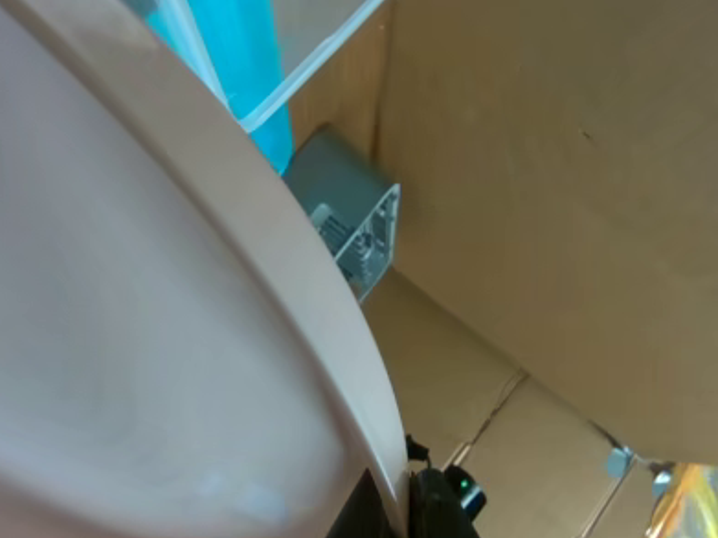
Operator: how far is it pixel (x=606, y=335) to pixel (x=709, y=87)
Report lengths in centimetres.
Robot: 47.5 centimetres
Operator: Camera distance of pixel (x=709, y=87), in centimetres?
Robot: 41.5 centimetres
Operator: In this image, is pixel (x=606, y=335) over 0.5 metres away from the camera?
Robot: Yes
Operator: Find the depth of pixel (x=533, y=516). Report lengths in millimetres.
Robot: 1170 millimetres
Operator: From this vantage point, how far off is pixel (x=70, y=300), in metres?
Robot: 0.105 metres
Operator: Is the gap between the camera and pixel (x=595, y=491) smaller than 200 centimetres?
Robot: Yes
